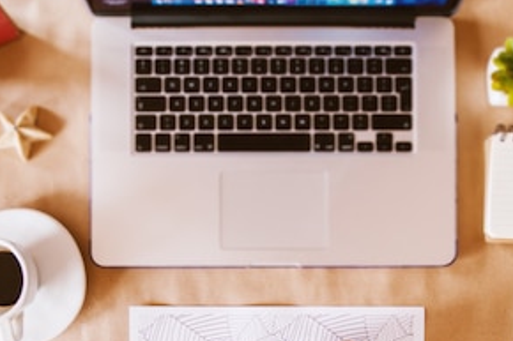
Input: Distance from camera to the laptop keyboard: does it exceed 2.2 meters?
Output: no
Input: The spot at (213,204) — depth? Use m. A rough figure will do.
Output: approx. 0.91 meters
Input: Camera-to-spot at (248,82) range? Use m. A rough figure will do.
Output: approx. 0.91 meters
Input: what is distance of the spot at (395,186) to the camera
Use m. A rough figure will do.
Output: approx. 0.91 meters
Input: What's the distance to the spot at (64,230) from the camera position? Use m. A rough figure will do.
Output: approx. 0.91 meters
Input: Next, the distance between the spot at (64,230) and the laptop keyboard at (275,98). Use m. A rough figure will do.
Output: approx. 0.25 meters
